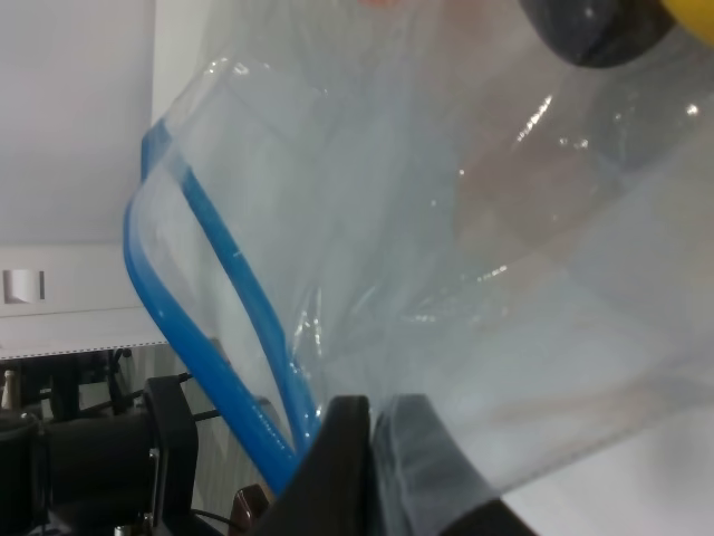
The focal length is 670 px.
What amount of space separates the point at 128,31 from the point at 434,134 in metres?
0.638

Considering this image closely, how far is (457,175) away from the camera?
32.7 centimetres

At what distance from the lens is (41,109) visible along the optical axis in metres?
0.864

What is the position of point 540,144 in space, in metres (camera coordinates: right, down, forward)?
(0.079, -0.055, 0.288)

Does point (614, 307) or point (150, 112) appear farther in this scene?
point (150, 112)

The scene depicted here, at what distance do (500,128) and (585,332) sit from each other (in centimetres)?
10.0

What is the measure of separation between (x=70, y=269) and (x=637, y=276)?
5.025 feet

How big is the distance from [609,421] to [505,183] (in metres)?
0.113

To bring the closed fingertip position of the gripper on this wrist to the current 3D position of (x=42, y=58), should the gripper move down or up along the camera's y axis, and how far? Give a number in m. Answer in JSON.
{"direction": "up", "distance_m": 0.292}

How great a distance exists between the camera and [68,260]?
156.6cm

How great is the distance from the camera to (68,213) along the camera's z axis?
97.5 cm

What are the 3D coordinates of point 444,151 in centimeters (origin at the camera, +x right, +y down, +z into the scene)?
(4.5, -6.1, 33.6)

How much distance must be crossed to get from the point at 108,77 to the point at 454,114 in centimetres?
66.9

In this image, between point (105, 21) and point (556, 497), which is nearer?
point (556, 497)

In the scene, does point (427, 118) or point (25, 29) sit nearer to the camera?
point (427, 118)

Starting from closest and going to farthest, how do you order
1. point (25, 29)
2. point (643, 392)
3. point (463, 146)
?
point (643, 392)
point (463, 146)
point (25, 29)

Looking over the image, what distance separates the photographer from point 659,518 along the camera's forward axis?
4.03 inches

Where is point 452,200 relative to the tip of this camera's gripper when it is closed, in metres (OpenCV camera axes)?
(0.043, -0.066, 0.210)

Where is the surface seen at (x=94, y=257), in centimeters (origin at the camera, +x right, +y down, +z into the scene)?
(-60.4, -3.6, 156.9)

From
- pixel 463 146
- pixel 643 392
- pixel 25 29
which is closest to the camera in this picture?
pixel 643 392

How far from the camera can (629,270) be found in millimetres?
256

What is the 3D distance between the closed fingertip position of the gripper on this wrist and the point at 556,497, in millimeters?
173

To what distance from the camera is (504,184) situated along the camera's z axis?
0.995ft

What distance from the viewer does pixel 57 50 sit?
0.829 metres

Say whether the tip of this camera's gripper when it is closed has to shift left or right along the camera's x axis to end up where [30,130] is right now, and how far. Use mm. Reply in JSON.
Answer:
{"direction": "left", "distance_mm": 422}

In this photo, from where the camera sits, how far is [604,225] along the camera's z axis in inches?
10.44

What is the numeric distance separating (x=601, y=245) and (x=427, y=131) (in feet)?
0.387
